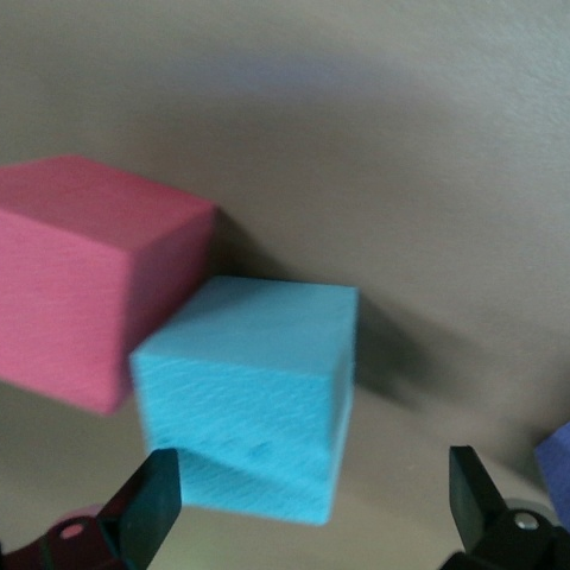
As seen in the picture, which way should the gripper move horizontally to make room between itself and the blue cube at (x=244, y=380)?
Right.
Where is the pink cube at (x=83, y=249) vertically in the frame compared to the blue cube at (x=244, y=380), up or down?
Up.
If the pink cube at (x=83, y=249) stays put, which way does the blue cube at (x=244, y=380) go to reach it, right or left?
Left.
